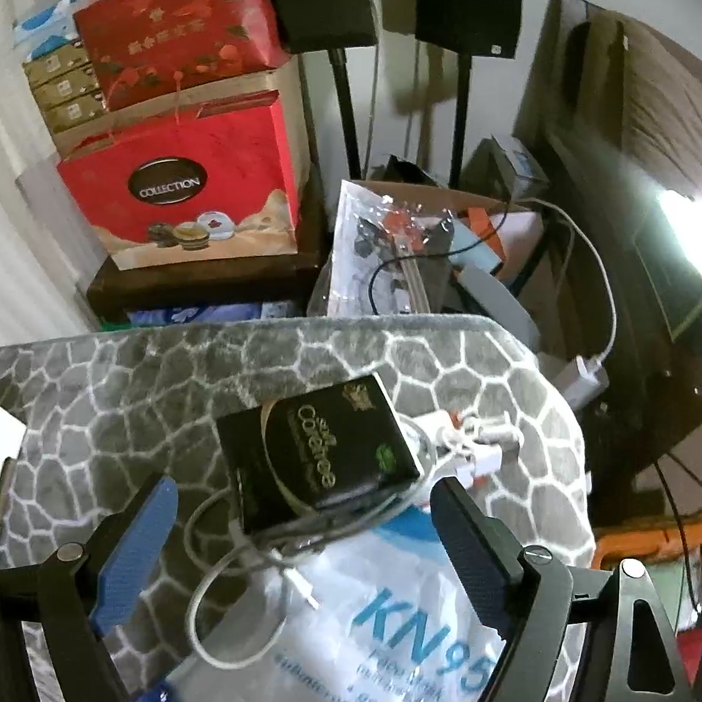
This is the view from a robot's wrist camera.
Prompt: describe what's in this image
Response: A gripper is over a grey patterned fabric surface holding a small dark box, a white cable and a KN95 plastic packet, with red gift packaging and an open box of odds and ends behind.

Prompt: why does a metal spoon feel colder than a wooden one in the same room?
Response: Metal conducts heat away from your hand faster than wood does.

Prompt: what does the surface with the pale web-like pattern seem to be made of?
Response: It looks like a soft, plush fabric.

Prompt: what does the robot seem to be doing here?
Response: Possibly reaching for the small dark box

Prompt: Let me know whether the black carton located at <319, 453> exceeds 10 centimetres in width.
Response: nope

Prompt: Give me the range from the camera to the black carton located at <319, 453>. Answer in centimetres. A rough figure will do.
Response: Somewhere near 14 centimetres.

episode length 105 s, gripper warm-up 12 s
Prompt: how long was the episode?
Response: 105 s

